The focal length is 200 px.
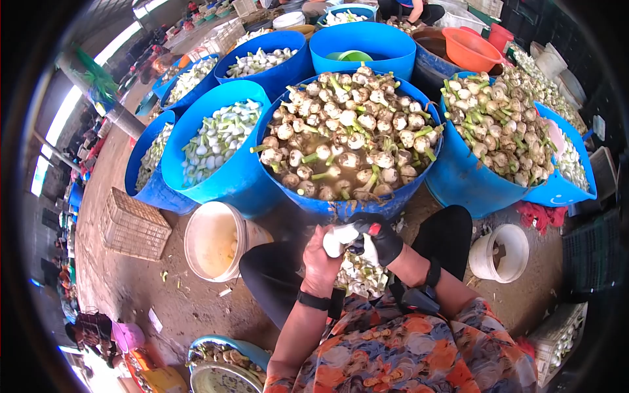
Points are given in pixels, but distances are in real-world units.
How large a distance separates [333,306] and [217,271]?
1.930 ft

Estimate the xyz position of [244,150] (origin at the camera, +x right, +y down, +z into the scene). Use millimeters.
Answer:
(-264, -154, 585)

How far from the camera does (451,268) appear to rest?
429 millimetres

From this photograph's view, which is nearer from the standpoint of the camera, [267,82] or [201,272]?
[201,272]

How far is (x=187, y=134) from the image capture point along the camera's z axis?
0.771 m

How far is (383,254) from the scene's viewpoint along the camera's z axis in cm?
32.8

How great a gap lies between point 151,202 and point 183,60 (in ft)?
3.958

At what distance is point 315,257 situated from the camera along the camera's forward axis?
1.176 feet

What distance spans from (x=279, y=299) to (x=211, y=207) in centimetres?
51.4

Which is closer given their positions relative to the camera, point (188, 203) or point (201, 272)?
point (201, 272)

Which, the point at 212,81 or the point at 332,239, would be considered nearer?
the point at 332,239

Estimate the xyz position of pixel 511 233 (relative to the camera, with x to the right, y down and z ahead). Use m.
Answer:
(0.768, 0.143, 0.562)

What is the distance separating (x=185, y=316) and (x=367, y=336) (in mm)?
1167

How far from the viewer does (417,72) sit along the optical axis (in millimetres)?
828

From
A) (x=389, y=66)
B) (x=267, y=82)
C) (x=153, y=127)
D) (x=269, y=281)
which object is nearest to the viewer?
(x=269, y=281)

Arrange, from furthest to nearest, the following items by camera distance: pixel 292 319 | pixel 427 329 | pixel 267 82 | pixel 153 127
pixel 153 127 → pixel 267 82 → pixel 292 319 → pixel 427 329

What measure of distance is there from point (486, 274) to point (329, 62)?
1.101 metres

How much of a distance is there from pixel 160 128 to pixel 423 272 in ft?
4.889

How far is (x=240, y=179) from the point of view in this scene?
0.659m

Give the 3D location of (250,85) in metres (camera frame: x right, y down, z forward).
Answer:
(-0.328, -0.483, 0.706)

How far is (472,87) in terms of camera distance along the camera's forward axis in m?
0.493

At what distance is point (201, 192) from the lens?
58.8cm

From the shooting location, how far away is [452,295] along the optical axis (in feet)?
0.913
